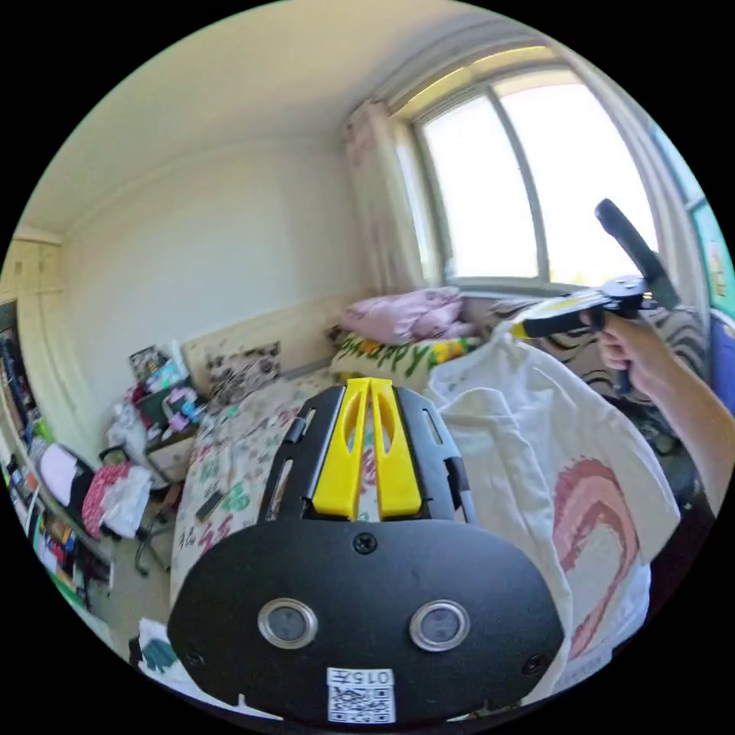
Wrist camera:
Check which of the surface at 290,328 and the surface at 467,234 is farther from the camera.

the surface at 290,328

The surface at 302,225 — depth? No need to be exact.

1.7 meters

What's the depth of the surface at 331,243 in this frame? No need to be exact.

1.8 meters

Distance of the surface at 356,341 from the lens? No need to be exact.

1.5 meters

